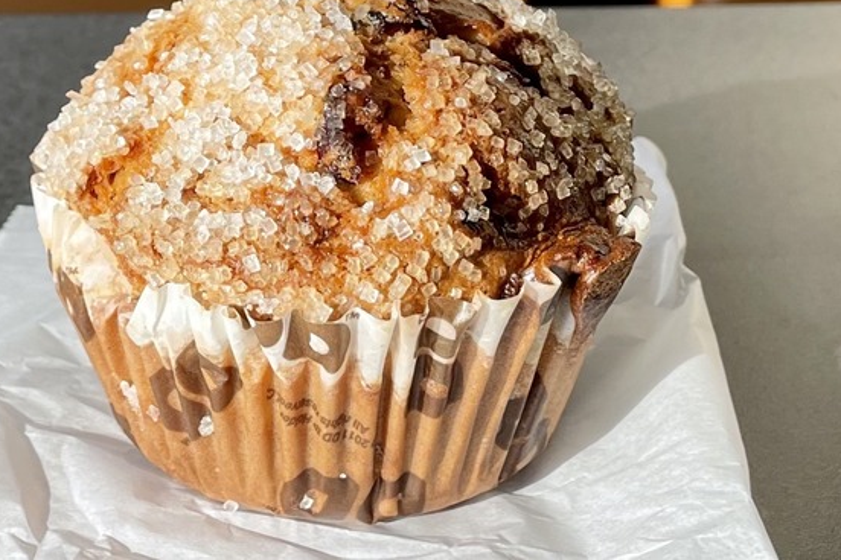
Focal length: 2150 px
Depth reading at the muffin?
Answer:
299 millimetres.
What depth would a depth sensor at the camera report for the fluted paper liner?
Answer:
305 millimetres.
How far away does the golden brown crust sit from the point where this was shot?
Answer:
301 millimetres.
What's the depth to point [590, 127]?
Answer:
321 millimetres.
How much distance separates the camera from point [284, 116]?
Answer:
305 millimetres.
Depth estimate for point [194, 338], please.
Answer:
305 millimetres.
